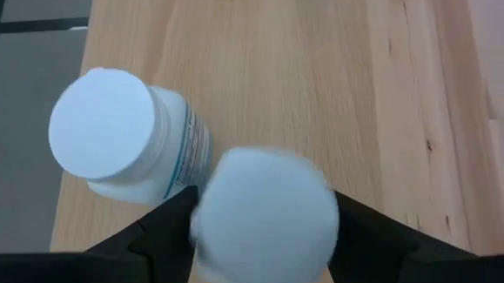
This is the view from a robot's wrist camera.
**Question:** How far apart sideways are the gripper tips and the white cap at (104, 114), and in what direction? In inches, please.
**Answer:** 2.1 in to the left

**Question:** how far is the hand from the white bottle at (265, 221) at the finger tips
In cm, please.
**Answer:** 3.3 cm

